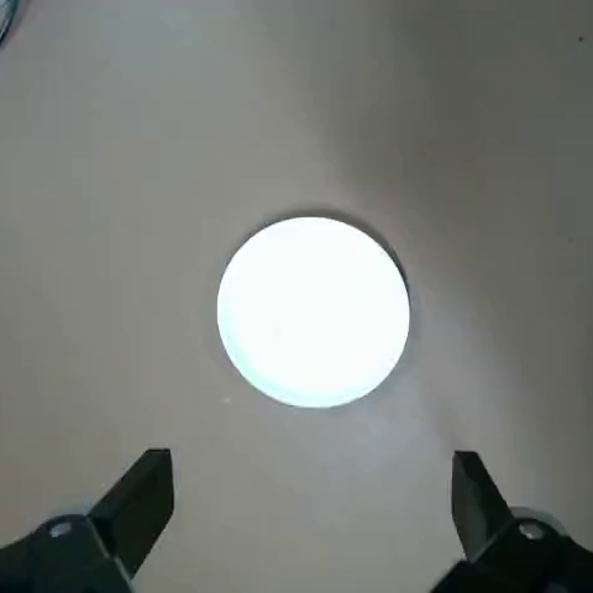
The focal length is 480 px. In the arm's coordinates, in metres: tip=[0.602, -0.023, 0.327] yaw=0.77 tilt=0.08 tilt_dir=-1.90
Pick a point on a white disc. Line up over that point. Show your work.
White disc: pixel (315, 302)
Where the gripper would land: (361, 302)
Gap right in the picture ≈ -0.045 m
Gap up in the picture ≈ 0.000 m
Picture right, in the arm's axes = (cos(yaw), sin(yaw)) = (cos(0.77), sin(0.77)) = (0.718, 0.696)
Picture up, in the arm's axes = (-sin(yaw), cos(yaw)) = (-0.696, 0.718)
Move = gap right × picture right + gap up × picture up = -0.045 × (0.718, 0.696) + 0.000 × (-0.696, 0.718) = (-0.032, -0.031) m
Target = tip + move = (0.602, -0.023) + (-0.032, -0.031) = (0.570, -0.054) m
Length of the move = √((-0.032)² + (-0.031)²) = 0.045 m
Lined up to begin with (within 0.02 m)? 0.045 ≥ 0.02, so no
